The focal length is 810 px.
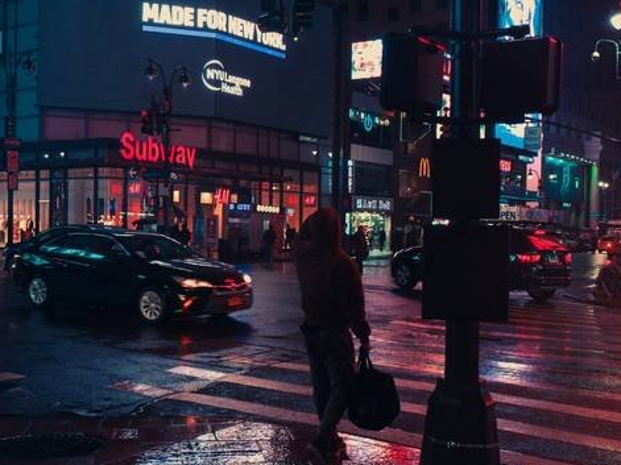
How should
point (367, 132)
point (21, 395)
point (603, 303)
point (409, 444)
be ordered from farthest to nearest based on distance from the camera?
1. point (367, 132)
2. point (603, 303)
3. point (21, 395)
4. point (409, 444)

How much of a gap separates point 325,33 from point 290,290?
117ft

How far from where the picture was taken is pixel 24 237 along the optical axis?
126 feet

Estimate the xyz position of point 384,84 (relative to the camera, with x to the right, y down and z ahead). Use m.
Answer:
(0.48, -0.96, 5.29)

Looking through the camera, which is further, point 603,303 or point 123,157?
point 123,157

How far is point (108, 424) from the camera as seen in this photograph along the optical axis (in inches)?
289

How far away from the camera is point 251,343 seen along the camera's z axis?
41.1 feet

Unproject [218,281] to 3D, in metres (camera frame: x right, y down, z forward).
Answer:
(-1.65, 0.87, 14.42)

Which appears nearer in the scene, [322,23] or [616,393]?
[616,393]

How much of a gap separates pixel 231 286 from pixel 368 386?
9.04m

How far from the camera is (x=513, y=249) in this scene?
20706 mm

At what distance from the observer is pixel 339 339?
597 cm

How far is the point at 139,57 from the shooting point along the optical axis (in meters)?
44.6

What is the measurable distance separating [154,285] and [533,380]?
693 centimetres

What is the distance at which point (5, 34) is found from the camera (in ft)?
148

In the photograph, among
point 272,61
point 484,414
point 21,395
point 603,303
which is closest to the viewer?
point 484,414

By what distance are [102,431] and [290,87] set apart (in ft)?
149

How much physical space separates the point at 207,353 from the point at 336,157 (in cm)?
1698

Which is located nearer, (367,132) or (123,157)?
(123,157)

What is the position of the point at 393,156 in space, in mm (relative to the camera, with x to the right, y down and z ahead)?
(6353, -5855, 62162)

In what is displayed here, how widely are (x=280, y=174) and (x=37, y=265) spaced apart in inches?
1385

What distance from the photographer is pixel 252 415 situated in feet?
26.0

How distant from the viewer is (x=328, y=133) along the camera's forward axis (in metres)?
54.6
